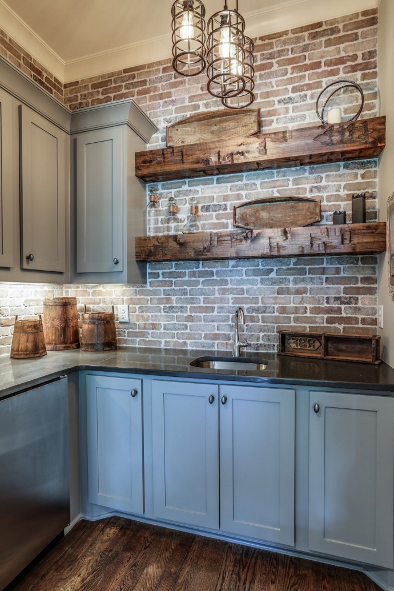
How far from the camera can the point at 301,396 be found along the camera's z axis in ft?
5.23

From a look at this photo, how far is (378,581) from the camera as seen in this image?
1521 mm

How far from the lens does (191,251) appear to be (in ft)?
7.15

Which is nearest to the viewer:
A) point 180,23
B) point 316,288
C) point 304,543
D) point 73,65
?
point 180,23

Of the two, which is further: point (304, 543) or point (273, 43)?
point (273, 43)

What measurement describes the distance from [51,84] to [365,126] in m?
2.30

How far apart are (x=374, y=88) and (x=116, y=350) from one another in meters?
2.33

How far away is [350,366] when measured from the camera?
180 cm

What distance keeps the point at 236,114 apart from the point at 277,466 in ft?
6.96

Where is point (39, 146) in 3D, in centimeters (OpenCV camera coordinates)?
(-98, -93, 211)

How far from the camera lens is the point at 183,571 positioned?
5.24 ft

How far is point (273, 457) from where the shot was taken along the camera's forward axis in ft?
5.35

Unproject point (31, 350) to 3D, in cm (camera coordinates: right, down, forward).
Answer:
(-104, 35, 211)

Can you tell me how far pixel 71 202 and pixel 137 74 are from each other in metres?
1.10

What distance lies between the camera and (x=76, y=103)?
2.72m

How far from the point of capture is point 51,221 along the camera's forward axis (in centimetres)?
222

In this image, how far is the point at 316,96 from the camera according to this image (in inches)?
83.7

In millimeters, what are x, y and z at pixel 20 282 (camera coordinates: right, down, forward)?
(-1054, -75, 2015)

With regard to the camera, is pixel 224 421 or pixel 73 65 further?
pixel 73 65

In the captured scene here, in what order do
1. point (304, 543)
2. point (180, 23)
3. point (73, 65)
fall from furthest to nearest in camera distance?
point (73, 65), point (304, 543), point (180, 23)

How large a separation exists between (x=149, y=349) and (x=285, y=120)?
1.78 m

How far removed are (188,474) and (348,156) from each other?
6.53 ft

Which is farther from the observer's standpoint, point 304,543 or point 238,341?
point 238,341
